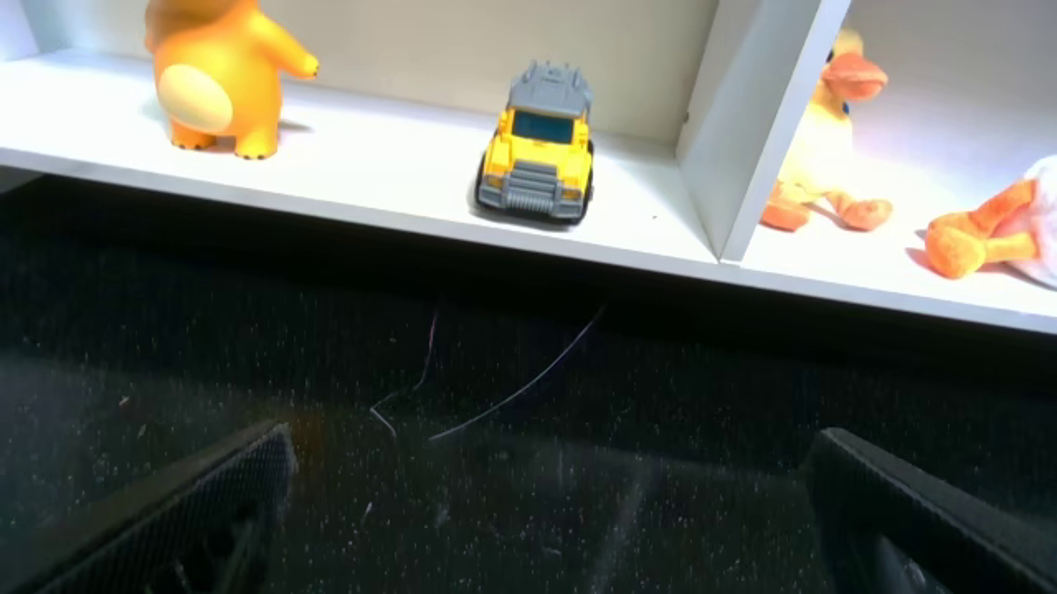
Input: I'd like to know the width of the yellow truck at pixel 537,141.
Output: ~5.1cm
Input: Depth-wise, which is further back, the yellow plush duck at pixel 824,141 or the orange duck at pixel 223,75?
Output: the yellow plush duck
Input: Report the depth value at the yellow truck at pixel 537,141.
Output: ~27.7cm
